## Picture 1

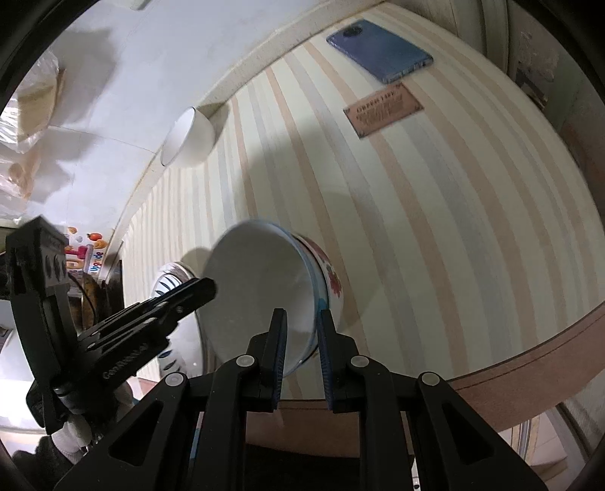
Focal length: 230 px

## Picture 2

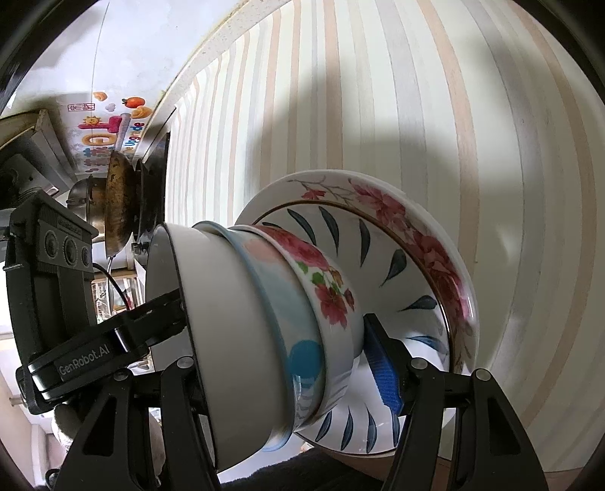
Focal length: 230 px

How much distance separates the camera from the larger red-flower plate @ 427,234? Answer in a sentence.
In camera coordinates, the larger red-flower plate @ 427,234 has a depth of 3.4 in.
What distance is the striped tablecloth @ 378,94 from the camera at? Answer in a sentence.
From the viewpoint of this photo, the striped tablecloth @ 378,94 is 5.0 in away.
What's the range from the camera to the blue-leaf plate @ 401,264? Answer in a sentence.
The depth of the blue-leaf plate @ 401,264 is 4.2 in.
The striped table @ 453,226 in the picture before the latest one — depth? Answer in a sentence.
The distance from the camera to the striped table @ 453,226 in the picture before the latest one is 5.8 in.
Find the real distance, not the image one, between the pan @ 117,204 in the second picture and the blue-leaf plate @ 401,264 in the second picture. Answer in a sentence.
The segment joining the pan @ 117,204 in the second picture and the blue-leaf plate @ 401,264 in the second picture has a length of 22.1 in.
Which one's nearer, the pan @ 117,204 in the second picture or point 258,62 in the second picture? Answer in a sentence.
Of the pan @ 117,204 in the second picture and point 258,62 in the second picture, the one in front from the camera's view is point 258,62 in the second picture.
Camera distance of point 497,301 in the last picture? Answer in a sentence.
Point 497,301 in the last picture is at a depth of 3.7 in.
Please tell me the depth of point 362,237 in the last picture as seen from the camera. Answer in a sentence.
Seen from the camera, point 362,237 in the last picture lies at a depth of 4.7 in.
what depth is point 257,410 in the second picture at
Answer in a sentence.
Measured from the camera, point 257,410 in the second picture is 2.4 in away.
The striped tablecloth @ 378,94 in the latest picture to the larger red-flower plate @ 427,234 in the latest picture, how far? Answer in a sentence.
The vector from the striped tablecloth @ 378,94 in the latest picture to the larger red-flower plate @ 427,234 in the latest picture has a length of 4.4 in.
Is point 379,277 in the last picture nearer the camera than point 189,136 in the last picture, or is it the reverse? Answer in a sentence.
Between point 189,136 in the last picture and point 379,277 in the last picture, the nearer to the camera turns out to be point 379,277 in the last picture.
